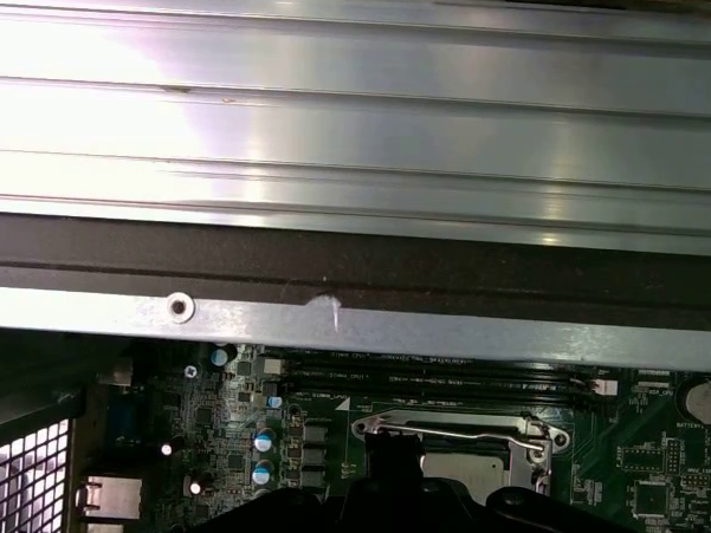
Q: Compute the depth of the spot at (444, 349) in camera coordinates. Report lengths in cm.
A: approx. 7.3 cm
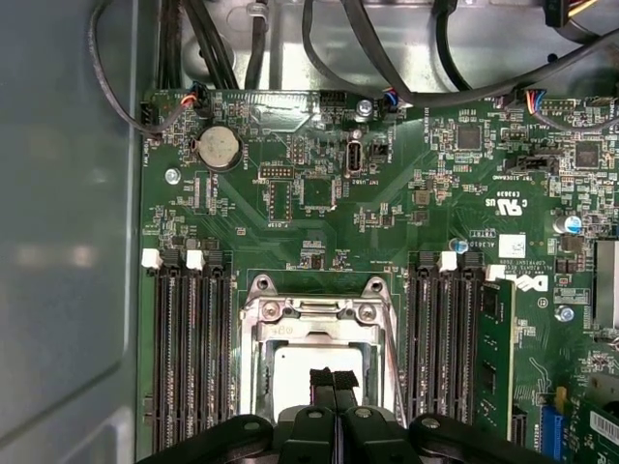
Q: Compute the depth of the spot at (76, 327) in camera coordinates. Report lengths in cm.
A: approx. 14.7 cm
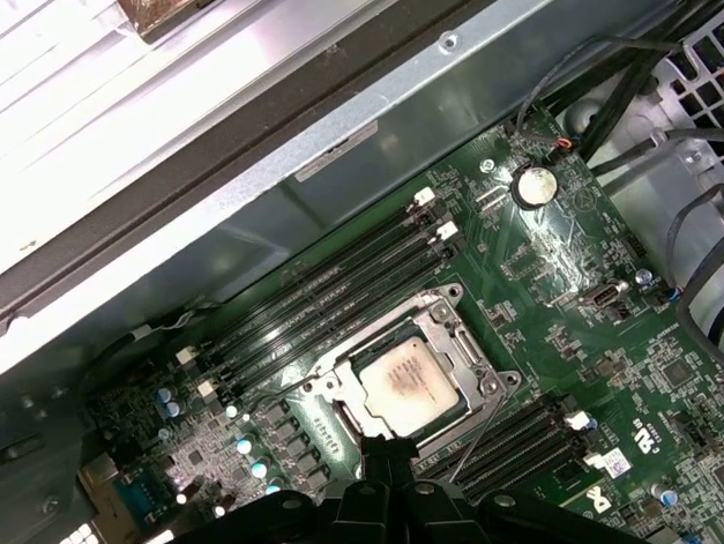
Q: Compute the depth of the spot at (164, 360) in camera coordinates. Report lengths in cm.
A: approx. 25.2 cm
